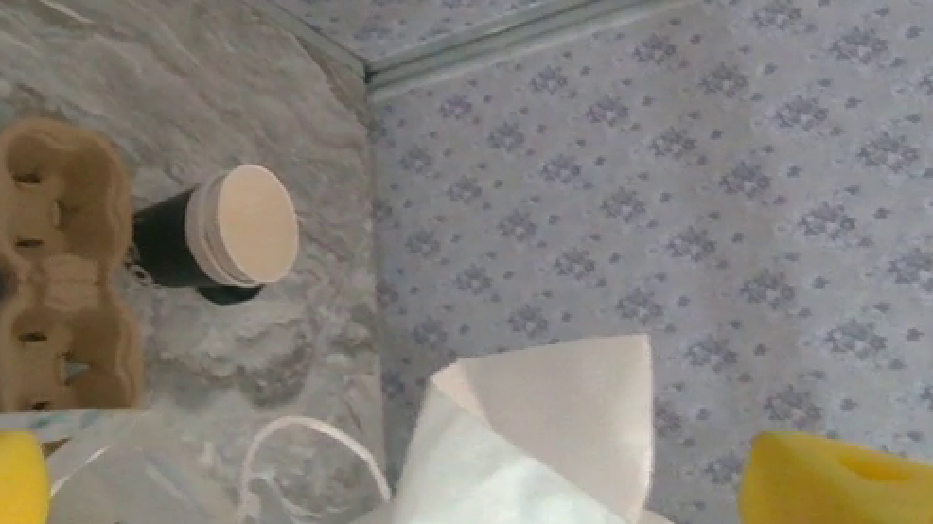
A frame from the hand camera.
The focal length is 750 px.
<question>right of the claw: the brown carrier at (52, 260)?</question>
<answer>no</answer>
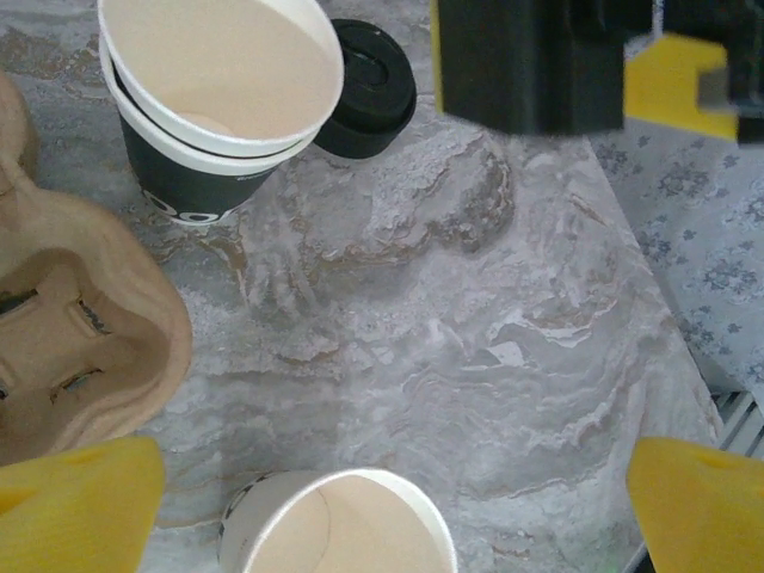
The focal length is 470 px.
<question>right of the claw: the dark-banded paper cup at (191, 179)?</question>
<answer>no</answer>
